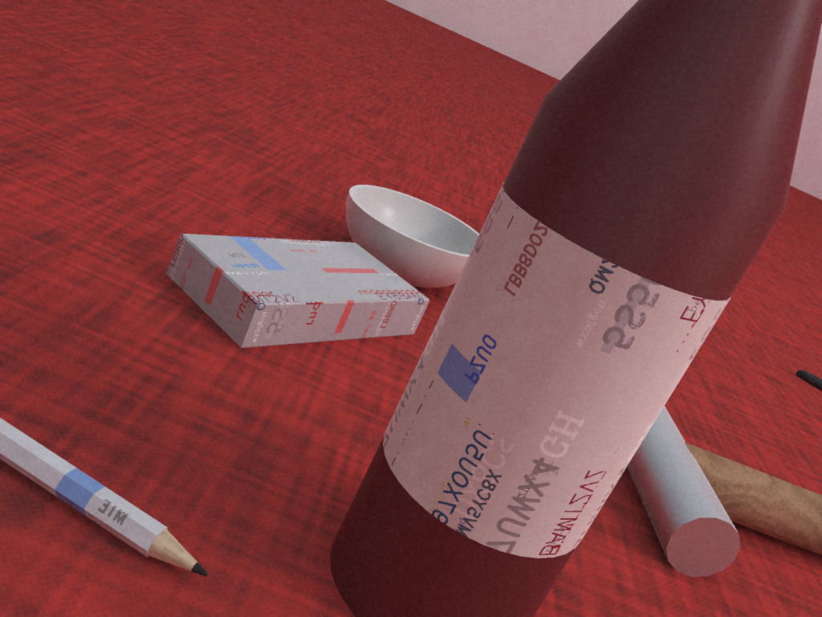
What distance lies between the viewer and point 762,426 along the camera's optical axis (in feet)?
1.625

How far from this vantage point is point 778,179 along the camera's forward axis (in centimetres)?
17.2

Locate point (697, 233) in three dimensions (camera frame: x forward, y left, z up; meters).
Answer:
(0.168, -0.059, 0.015)

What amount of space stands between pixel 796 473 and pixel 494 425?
327 millimetres

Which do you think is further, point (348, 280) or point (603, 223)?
point (348, 280)

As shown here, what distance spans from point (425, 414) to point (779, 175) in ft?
0.313

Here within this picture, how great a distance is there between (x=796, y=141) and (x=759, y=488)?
0.699ft

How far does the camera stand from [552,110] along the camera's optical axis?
0.181m

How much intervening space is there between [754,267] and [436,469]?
3.141 feet

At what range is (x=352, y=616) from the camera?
8.52 inches

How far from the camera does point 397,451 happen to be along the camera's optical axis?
209mm

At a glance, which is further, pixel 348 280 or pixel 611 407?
pixel 348 280

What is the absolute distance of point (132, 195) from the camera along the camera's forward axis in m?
0.412

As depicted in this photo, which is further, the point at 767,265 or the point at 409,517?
the point at 767,265

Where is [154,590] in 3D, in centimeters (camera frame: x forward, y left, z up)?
(19.7, 6.1, -6.8)

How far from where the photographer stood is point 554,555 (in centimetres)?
20.5

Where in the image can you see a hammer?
(699,512)

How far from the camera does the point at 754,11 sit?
0.534 feet
